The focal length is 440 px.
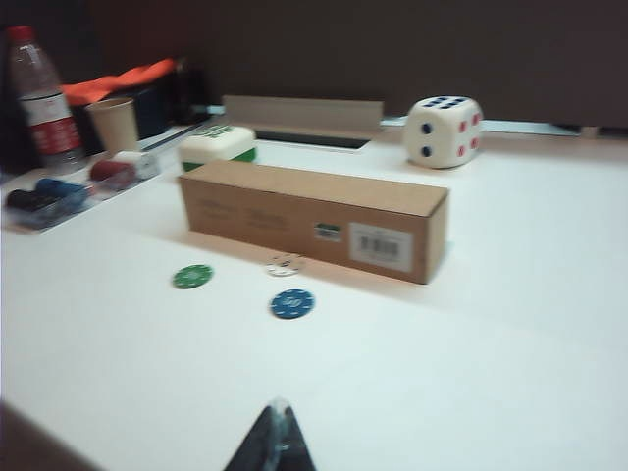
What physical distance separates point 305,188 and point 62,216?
1.148 feet

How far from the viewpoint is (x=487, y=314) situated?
35.2 centimetres

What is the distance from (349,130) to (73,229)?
0.476m

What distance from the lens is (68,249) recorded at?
0.512 meters

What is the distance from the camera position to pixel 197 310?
0.389 m

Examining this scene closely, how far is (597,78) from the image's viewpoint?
2.037 feet

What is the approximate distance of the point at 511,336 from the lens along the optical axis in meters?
0.329

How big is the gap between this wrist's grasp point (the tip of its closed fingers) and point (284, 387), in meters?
0.221

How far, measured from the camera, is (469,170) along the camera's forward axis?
0.607 meters

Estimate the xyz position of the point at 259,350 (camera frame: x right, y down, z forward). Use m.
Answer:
(-0.046, 0.089, 0.339)

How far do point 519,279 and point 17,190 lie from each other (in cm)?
60.5

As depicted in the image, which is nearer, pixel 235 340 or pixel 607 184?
pixel 235 340

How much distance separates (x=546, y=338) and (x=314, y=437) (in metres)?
0.182

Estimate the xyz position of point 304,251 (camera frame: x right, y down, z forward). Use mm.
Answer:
(-15, 18, 448)

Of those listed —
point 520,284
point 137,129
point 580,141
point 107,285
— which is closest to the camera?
point 520,284

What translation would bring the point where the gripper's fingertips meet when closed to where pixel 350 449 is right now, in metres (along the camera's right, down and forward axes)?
(0.027, 0.088, 0.165)

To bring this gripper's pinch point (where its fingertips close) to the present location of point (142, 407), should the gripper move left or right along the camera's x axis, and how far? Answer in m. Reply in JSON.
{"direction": "left", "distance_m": 0.110}

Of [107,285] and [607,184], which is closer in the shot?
[107,285]

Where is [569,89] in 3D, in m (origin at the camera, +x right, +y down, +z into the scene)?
(0.360, -0.208, 0.646)

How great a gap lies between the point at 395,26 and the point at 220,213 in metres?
0.451

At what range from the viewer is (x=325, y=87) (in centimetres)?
84.1

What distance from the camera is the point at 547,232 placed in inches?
17.72

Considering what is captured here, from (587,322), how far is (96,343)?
382mm

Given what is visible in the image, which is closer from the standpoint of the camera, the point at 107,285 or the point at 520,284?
the point at 520,284

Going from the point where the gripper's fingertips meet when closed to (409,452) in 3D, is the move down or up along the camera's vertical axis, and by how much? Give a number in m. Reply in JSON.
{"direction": "down", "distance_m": 0.087}

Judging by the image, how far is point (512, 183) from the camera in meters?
0.554

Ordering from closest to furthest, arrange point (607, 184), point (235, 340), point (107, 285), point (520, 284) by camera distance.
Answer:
1. point (235, 340)
2. point (520, 284)
3. point (107, 285)
4. point (607, 184)
